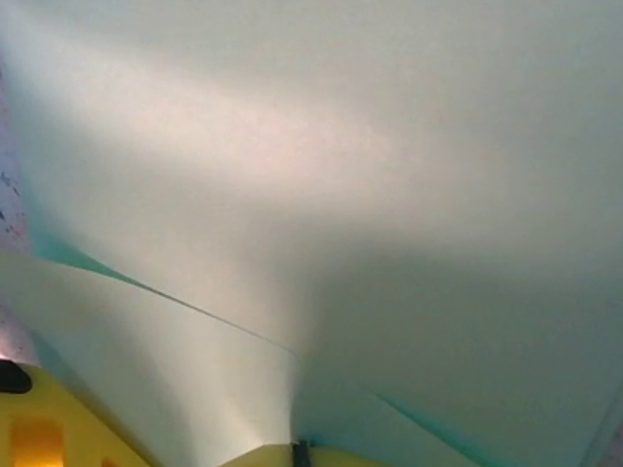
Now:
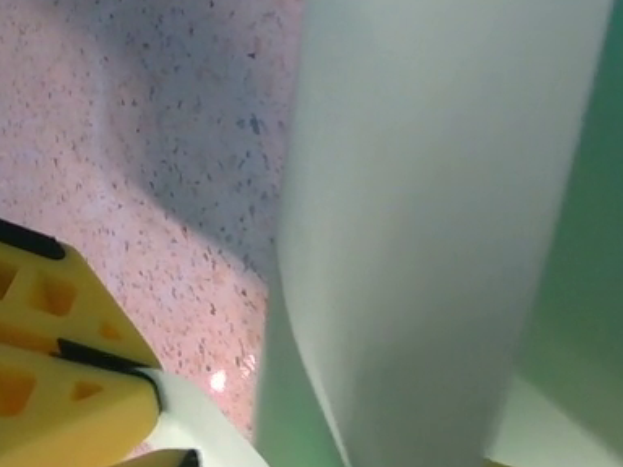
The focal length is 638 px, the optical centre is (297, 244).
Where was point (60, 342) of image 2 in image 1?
moved
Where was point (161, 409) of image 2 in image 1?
moved
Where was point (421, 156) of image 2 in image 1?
out of view
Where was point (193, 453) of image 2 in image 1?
on the gripper
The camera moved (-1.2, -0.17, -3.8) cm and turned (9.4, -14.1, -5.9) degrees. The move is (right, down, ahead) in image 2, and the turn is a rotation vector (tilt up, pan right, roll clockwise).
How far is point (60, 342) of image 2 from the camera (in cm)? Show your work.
Same point in image 1: it moved, so can't triangulate
Depth: about 13.0 cm
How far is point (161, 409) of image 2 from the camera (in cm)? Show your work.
Same point in image 1: it moved, so can't triangulate
Depth: about 13.3 cm
